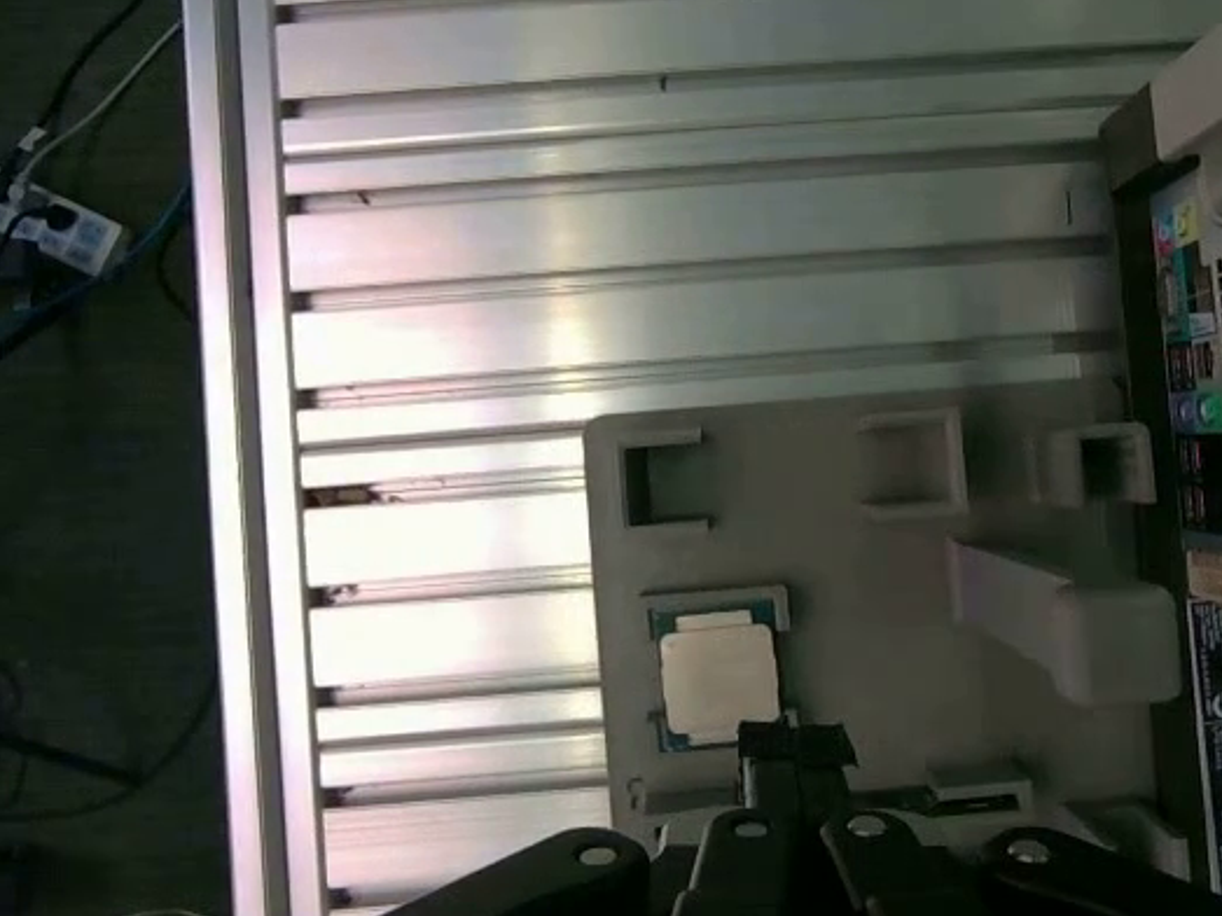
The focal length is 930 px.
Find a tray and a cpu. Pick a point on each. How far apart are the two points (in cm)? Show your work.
Tray: pixel (912, 552), depth: about 36.6 cm
Cpu: pixel (716, 681), depth: about 34.8 cm
Offset across the image: about 9.0 cm
Depth offset = 36.6 - 34.8 = 1.8 cm
Total distance = sqrt(offset across the image^2 + depth offset^2) = sqrt(9.0^2 + 1.8^2) = 9.2 cm
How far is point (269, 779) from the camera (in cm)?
36.3
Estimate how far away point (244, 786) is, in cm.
36.0
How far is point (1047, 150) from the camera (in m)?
0.38
